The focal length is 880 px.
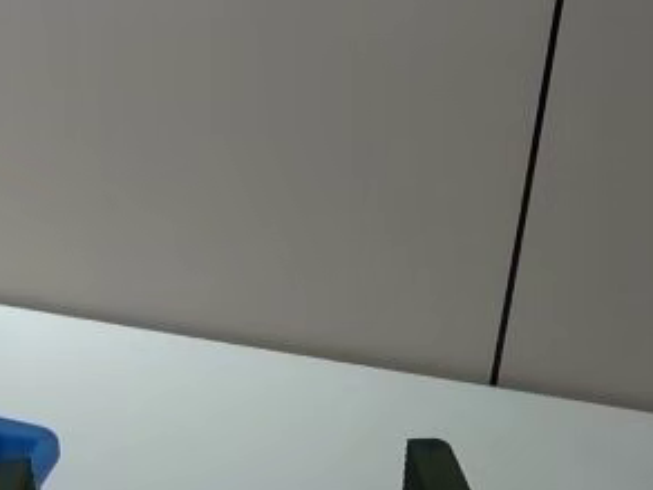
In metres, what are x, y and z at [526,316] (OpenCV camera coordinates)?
(0.124, 0.045, 0.582)

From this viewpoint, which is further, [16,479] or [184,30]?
[184,30]

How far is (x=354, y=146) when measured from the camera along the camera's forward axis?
55.5cm

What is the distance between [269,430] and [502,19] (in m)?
0.271

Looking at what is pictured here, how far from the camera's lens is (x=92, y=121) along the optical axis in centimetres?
57.4

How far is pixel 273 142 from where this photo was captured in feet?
1.842

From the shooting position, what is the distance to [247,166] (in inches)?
22.46

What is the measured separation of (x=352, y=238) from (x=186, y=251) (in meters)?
0.114

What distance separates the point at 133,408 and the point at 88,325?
0.108 meters

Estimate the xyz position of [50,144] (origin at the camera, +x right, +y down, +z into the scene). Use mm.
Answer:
(-189, -69, 584)

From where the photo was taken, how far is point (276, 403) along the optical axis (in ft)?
1.800

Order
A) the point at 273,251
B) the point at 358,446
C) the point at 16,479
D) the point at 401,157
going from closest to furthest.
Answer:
1. the point at 16,479
2. the point at 358,446
3. the point at 401,157
4. the point at 273,251

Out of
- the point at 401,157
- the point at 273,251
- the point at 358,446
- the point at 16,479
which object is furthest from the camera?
the point at 273,251

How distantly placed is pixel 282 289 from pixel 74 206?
15.6cm

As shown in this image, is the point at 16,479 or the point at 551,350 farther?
the point at 551,350

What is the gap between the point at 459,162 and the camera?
1.802ft

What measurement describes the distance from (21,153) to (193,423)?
22.7 centimetres

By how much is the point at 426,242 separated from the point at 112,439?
22.9cm

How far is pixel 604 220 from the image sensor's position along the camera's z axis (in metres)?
0.550

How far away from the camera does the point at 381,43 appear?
0.529m

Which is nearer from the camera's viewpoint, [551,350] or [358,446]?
[358,446]

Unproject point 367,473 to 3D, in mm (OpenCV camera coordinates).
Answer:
(22, 126, 495)

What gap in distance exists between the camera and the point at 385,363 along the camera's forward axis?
0.610 m
